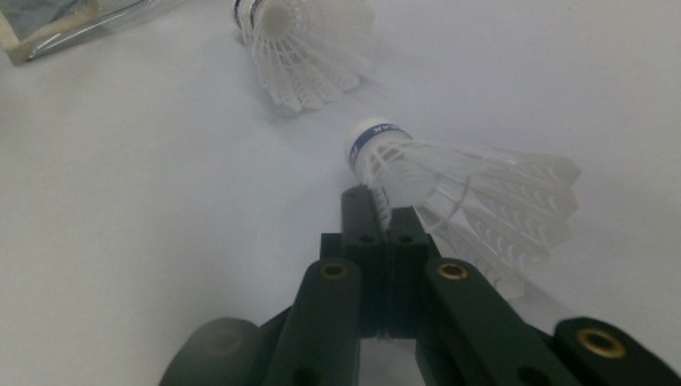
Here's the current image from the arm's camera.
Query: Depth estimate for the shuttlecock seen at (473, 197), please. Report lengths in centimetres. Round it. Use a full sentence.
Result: Measured from the camera, the shuttlecock seen at (473, 197) is 11 cm away.
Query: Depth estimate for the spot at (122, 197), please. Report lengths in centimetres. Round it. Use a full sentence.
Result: Measured from the camera, the spot at (122, 197) is 16 cm away.
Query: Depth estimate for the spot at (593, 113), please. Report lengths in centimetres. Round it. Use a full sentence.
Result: Measured from the camera, the spot at (593, 113) is 16 cm away.
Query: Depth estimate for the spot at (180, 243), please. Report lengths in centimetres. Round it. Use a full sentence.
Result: Measured from the camera, the spot at (180, 243) is 14 cm away.
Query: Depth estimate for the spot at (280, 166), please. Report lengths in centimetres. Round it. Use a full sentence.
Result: Measured from the camera, the spot at (280, 166) is 16 cm away.
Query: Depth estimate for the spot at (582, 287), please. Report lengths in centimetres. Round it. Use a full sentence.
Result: Measured from the camera, the spot at (582, 287) is 12 cm away.
